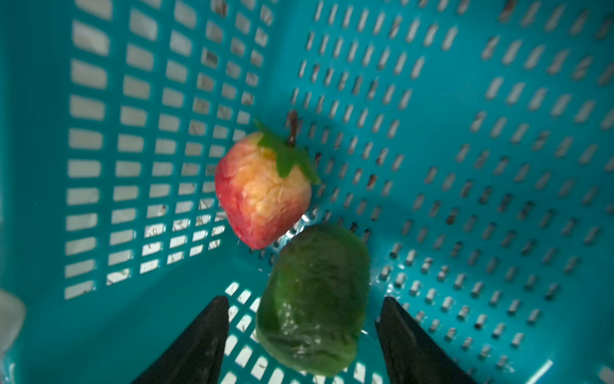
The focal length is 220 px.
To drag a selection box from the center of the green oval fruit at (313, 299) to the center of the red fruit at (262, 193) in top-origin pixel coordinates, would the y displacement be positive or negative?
Negative

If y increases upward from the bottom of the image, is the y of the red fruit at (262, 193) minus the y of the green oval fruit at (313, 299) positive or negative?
Positive

